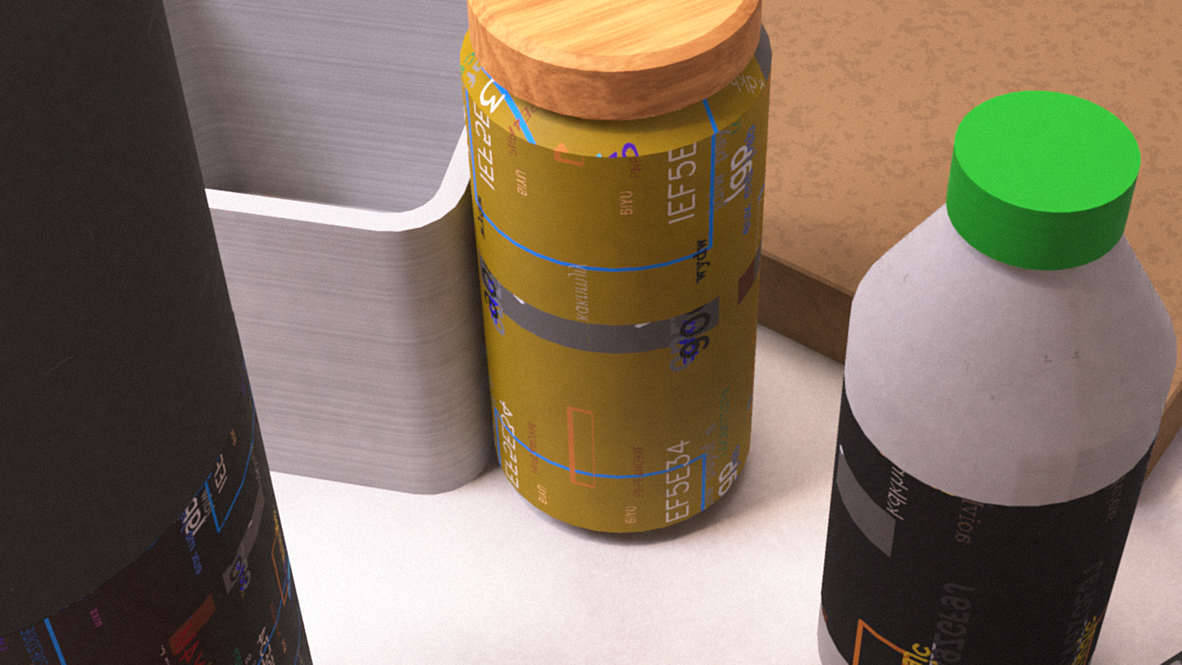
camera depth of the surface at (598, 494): 43 centimeters.
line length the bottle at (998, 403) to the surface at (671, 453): 11 centimeters.
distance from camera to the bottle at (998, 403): 33 centimeters.
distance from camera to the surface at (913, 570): 36 centimeters.
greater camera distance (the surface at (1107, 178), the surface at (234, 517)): The surface at (1107, 178).
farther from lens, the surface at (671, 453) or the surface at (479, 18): The surface at (671, 453).
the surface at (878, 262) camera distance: 36 centimeters.
